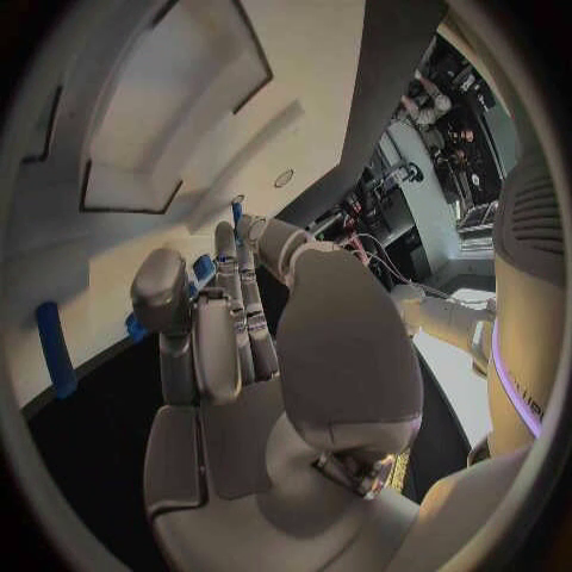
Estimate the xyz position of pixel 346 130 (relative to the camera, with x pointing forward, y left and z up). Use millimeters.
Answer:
(135, -70, 135)

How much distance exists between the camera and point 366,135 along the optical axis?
17.4 centimetres

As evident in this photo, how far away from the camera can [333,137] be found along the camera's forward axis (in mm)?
136

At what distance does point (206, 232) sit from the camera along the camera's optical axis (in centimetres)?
14.3

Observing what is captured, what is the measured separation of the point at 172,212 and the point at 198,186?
0.077 ft

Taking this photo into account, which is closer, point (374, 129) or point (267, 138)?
point (267, 138)

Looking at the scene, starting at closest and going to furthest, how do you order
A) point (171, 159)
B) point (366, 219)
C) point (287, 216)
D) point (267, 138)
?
point (171, 159) < point (267, 138) < point (287, 216) < point (366, 219)

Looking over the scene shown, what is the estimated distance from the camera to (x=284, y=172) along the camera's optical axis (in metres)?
0.139

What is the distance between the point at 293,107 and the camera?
7.6cm

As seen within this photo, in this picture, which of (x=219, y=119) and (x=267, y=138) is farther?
(x=267, y=138)

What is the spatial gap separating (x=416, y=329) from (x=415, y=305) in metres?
0.056

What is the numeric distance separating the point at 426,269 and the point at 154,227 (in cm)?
352.4

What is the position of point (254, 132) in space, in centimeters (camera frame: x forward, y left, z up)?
(7.7, 1.6, 7.2)

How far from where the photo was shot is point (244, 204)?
145 millimetres

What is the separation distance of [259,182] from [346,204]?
590 mm

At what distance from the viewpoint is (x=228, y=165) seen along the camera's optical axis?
0.086 meters

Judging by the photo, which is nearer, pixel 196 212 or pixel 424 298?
pixel 196 212

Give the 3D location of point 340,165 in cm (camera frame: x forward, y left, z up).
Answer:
(22.8, -9.8, 16.1)

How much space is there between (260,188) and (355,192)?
21.79 inches

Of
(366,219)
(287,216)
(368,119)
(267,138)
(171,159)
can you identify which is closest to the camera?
(171,159)

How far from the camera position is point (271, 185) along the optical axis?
0.477 feet

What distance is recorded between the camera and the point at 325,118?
101 mm

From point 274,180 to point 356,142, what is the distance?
14.8 centimetres
